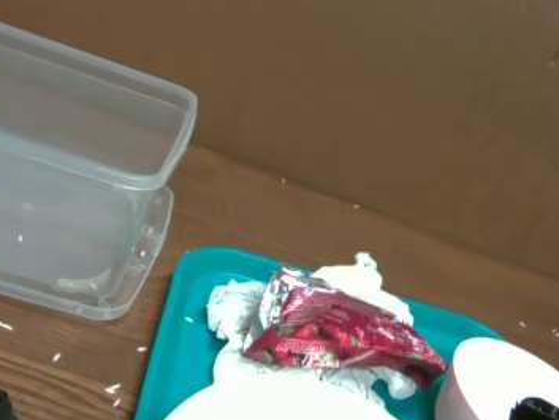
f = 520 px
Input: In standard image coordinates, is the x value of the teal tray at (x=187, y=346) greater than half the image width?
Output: no
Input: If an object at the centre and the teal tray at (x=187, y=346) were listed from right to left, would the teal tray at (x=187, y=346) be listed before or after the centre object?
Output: after
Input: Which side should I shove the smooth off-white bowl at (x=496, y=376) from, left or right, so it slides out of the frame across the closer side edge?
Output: left
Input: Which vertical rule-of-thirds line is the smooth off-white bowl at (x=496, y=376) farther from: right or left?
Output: left
